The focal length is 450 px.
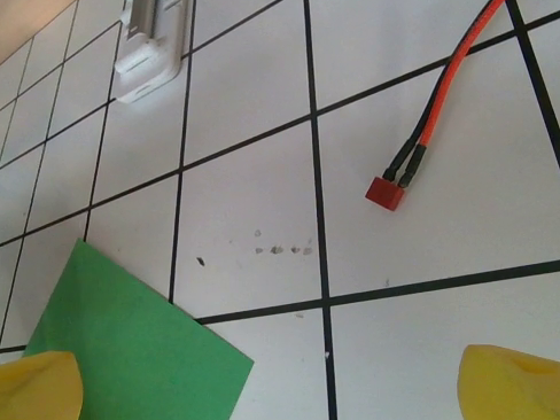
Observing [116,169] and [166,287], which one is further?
[116,169]

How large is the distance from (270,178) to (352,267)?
0.237 ft

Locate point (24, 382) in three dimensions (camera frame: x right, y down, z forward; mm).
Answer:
(-44, 29, 75)

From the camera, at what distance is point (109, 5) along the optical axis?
1.487 feet

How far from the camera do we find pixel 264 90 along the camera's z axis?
27.2cm

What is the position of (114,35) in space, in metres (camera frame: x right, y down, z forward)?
(-0.159, -0.168, 0.424)

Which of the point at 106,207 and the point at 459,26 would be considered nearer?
the point at 459,26

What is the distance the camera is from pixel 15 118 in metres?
0.507

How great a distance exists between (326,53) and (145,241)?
161mm

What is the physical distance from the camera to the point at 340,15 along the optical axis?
256 mm

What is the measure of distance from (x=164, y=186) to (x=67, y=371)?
0.717 ft

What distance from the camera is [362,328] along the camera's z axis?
0.189 metres

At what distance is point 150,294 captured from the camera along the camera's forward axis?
27.0 cm

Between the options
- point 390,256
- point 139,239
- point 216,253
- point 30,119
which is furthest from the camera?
point 30,119

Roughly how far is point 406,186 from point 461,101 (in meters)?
0.044

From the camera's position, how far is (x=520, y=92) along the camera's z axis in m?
0.184

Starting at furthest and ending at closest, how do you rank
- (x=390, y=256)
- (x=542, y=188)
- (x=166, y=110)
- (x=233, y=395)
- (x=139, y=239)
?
(x=166, y=110), (x=139, y=239), (x=233, y=395), (x=390, y=256), (x=542, y=188)

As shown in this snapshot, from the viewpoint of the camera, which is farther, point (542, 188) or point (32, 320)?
point (32, 320)

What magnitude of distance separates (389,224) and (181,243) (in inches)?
5.07

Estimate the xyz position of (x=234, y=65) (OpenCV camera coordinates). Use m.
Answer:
(-0.030, -0.095, 0.297)

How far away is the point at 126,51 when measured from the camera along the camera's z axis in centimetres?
34.1

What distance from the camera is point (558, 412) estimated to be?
66mm

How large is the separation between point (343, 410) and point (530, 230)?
9.8cm
